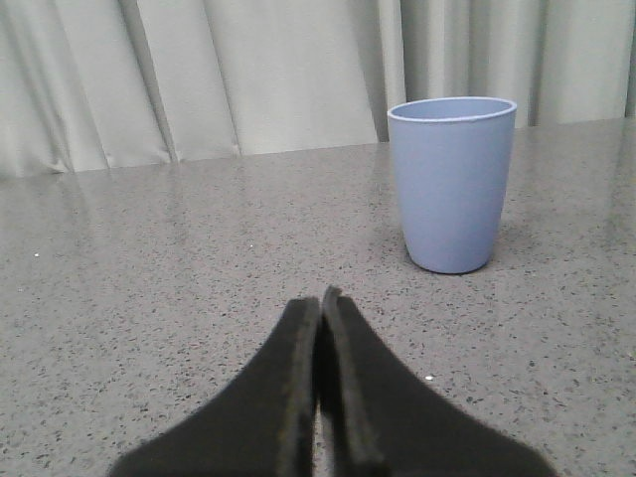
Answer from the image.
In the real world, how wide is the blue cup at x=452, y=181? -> Just about 0.066 meters.
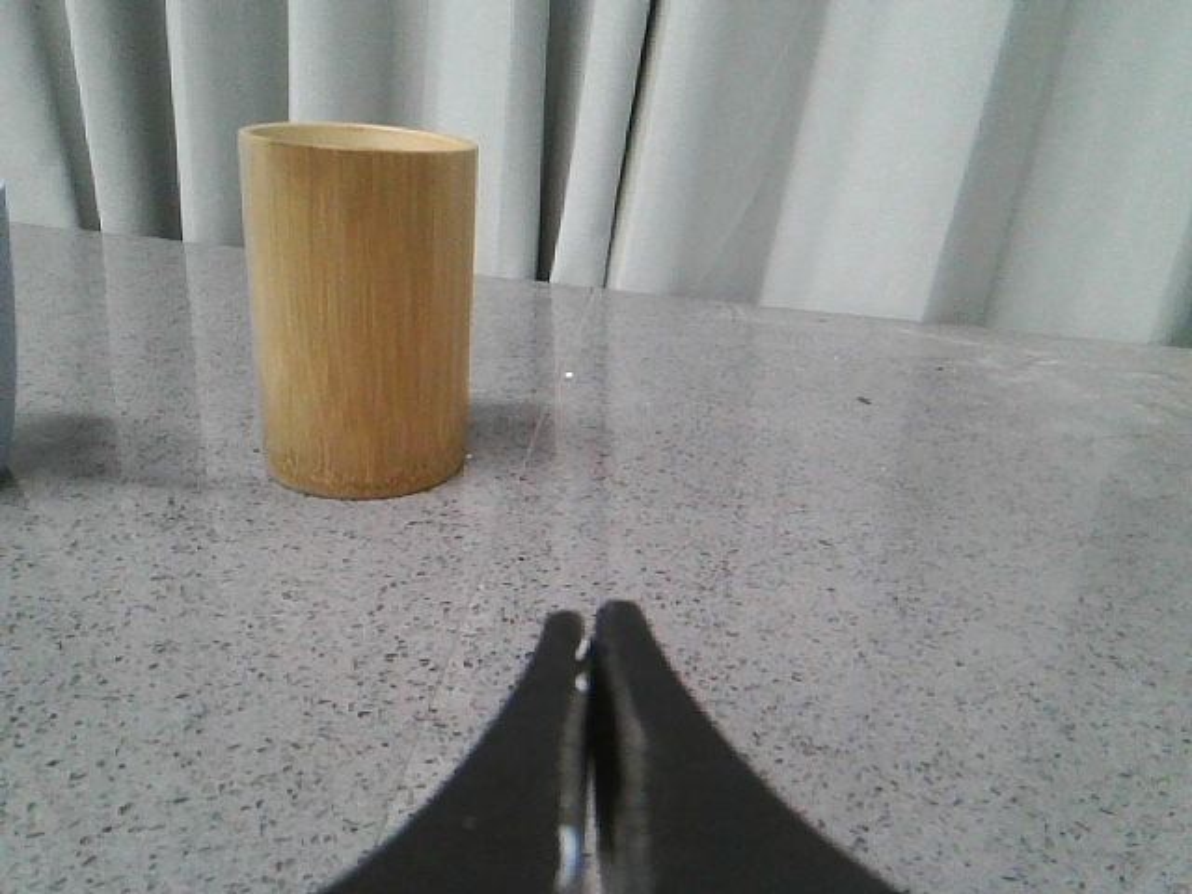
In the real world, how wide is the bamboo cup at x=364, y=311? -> Just about 0.079 meters.
